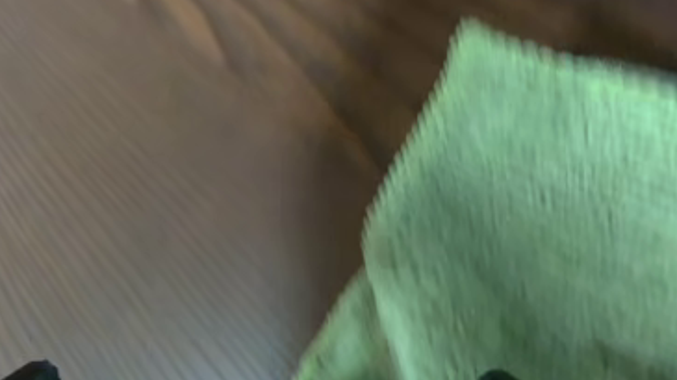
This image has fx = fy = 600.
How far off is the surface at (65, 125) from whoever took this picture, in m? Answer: 0.23 metres
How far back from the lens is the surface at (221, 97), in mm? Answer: 208 millimetres
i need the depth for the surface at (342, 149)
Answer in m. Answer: 0.18 metres
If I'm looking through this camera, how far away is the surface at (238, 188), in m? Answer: 0.19 metres
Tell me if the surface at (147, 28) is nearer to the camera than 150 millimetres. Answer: no
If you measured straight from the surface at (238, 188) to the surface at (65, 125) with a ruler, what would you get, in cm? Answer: 9 centimetres
